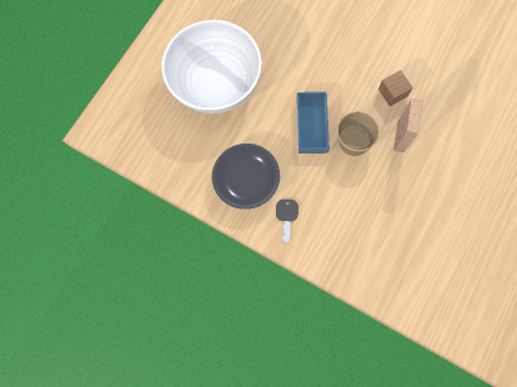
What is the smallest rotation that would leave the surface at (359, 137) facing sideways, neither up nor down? 90 degrees
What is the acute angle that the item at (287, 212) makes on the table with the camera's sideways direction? 87 degrees
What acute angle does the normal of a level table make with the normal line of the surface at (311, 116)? 0 degrees
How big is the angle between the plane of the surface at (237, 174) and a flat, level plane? 1 degree
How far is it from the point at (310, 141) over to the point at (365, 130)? 7 cm
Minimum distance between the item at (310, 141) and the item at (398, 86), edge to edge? 7 cm
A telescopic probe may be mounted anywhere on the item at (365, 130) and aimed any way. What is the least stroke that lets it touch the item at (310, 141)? 1 cm
